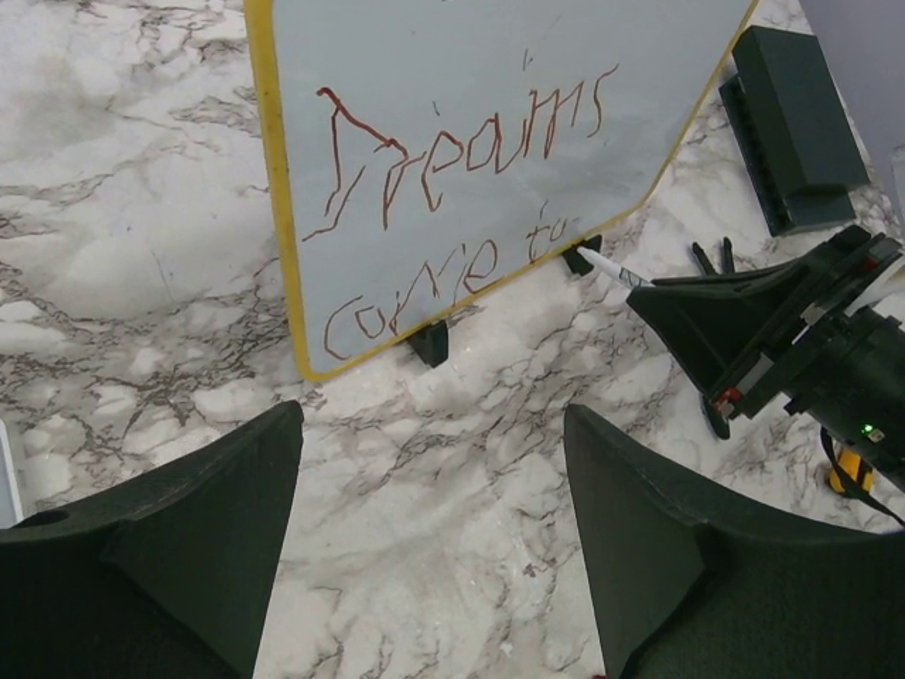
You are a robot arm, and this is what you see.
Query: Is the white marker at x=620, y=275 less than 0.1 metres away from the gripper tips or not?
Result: No.
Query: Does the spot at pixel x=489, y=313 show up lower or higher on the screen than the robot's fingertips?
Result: Higher.
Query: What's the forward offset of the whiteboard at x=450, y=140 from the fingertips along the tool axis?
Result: 0.128 metres.
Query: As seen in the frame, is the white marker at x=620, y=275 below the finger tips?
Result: No.
